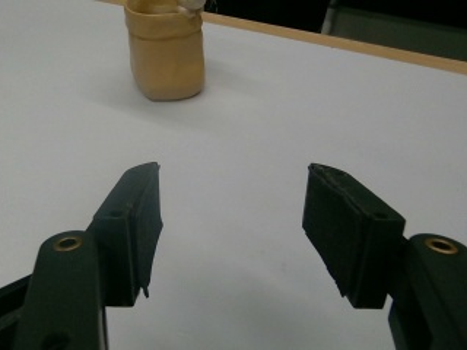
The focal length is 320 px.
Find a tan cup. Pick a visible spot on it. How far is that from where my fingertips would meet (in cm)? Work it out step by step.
Where the fingertips would meet: pixel (230, 193), depth ~ 11.2 cm
Tan cup: pixel (165, 50), depth ~ 27.1 cm
Ahead = object depth - fingertip depth = 27.1 - 11.2 = 15.9 cm
Right of the fingertips ~ -4.3 cm
Down from the fingertips ~ -11.3 cm
Total distance = sqrt(ahead**2 + right**2 + down**2) = sqrt(15.9**2 + (-4.3)**2 + (-11.3)**2) = 20.0 cm
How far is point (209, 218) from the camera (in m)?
0.206
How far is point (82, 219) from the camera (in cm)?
20.6
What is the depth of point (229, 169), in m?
0.238
